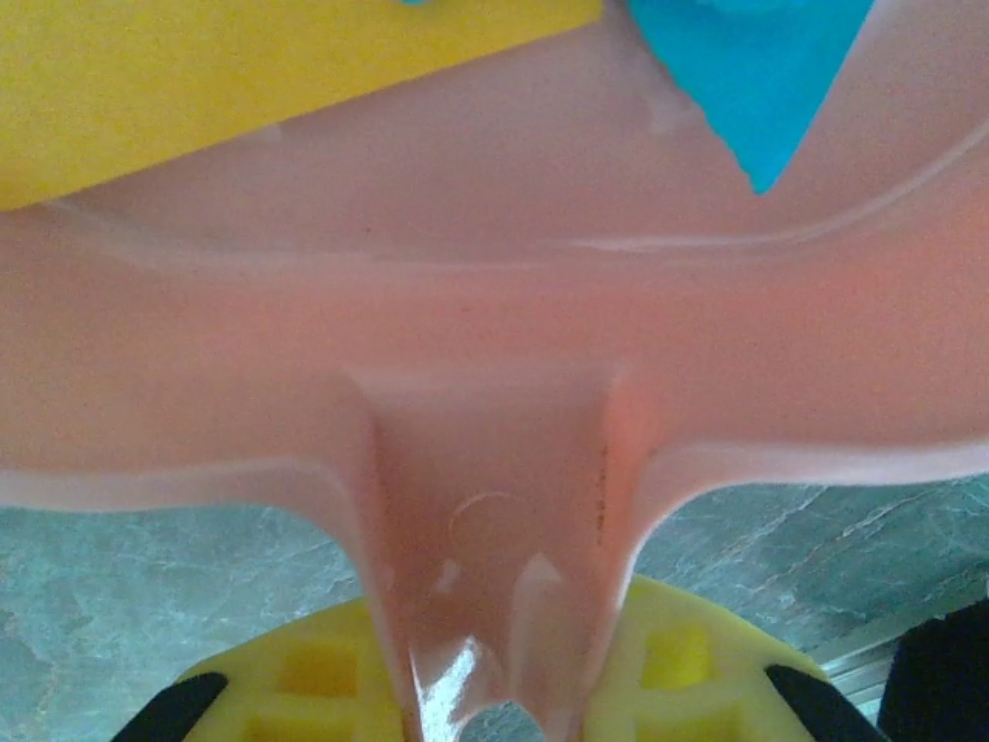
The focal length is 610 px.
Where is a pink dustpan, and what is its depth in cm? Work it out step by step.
Pixel: (495, 309)
Opposite edges: (494, 57), (494, 704)
Span in the image = 704 - 57 = 647 px
Physical span ≈ 7.9 cm
Distance = focal length × physical span / span in the image = 610 × 7.9 / 647 = 7.4 cm
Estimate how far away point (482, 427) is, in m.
0.061
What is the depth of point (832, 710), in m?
0.054
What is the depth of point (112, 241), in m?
0.068
